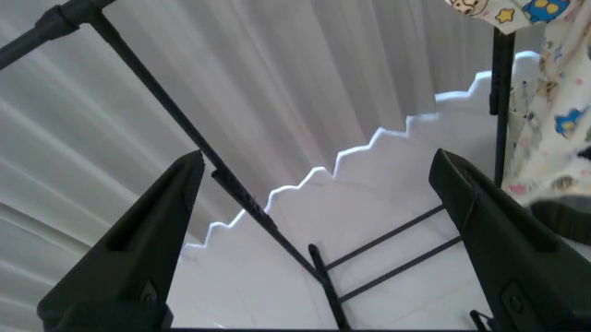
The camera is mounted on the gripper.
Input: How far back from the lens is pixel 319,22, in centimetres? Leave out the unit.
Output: 109.5
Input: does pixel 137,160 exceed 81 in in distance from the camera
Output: no
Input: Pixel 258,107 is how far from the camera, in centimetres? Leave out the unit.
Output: 124.5
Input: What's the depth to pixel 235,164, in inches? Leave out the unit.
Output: 54.5
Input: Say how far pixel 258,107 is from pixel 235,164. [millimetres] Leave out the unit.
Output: 300
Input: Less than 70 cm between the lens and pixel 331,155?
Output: no
